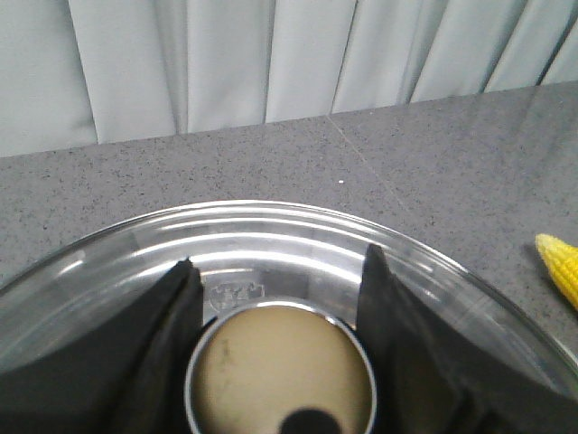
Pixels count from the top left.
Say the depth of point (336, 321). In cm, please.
10.5 cm or so.
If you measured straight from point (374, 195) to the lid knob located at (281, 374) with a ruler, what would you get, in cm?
Close to 38.3 cm.
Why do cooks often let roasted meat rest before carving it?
Resting helps the meat hold on to its juices when it is cut.
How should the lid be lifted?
Straight up, with a firm grip
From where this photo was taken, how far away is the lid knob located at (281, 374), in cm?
It's about 9.3 cm away.
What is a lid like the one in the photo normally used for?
It is used to cover a pot or pan, keeping in heat and steam.
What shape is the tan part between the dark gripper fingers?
It is rounded, with a roughly circular outline.
